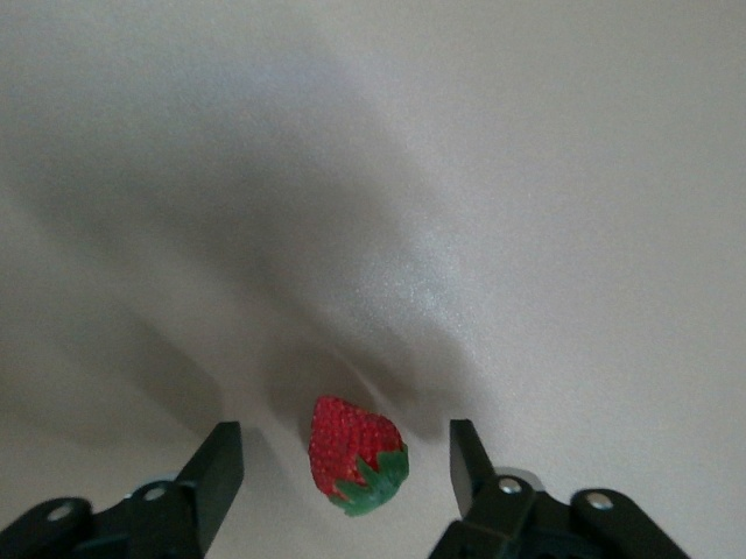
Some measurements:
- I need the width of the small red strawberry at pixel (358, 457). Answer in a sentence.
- Width-wise, the small red strawberry at pixel (358, 457) comes in at 1.2 in.
